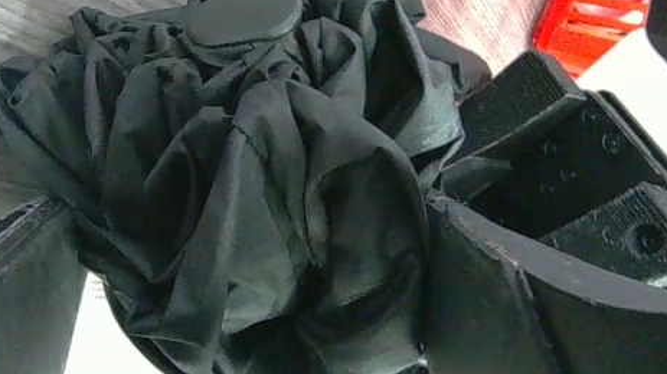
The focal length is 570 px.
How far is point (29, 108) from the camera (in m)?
0.12
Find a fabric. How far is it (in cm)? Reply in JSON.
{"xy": [245, 181], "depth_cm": 10.6}
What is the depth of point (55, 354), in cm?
12.2
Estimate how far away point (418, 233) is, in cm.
11.9
